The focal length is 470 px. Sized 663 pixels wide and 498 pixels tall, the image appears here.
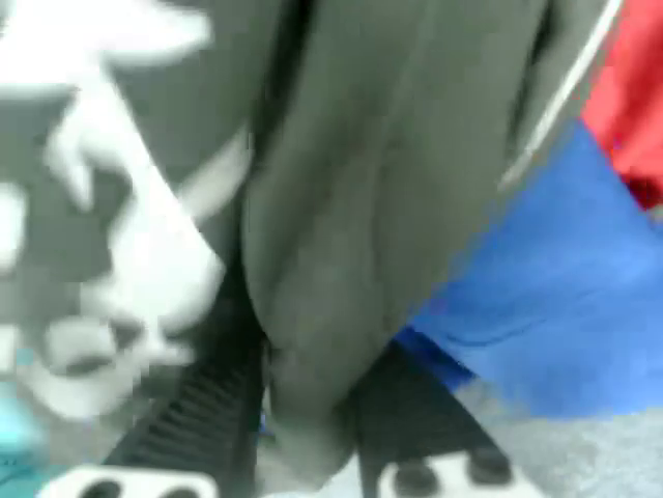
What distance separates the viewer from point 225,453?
84 millimetres

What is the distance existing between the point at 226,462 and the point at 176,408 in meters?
0.017

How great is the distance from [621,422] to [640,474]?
0.037m

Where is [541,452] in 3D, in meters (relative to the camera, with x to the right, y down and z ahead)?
(0.099, 0.095, 0.220)

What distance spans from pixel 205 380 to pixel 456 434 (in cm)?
5.3

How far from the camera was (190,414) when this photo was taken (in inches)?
3.60

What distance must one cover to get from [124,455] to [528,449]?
0.651 feet

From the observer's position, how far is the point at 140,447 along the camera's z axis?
8.2 cm

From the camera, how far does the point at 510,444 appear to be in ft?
0.716

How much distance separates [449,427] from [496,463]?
0.039 ft

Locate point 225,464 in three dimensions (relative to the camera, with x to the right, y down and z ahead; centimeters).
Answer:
(-1.8, 3.7, 8.1)

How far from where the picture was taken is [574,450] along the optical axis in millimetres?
220

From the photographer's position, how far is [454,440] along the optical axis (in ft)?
0.275

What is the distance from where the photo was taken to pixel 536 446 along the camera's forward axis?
21.9 cm

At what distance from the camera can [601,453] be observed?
8.68 inches

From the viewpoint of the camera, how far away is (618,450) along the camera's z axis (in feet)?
0.720

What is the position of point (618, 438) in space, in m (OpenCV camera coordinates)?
(0.134, 0.087, 0.217)
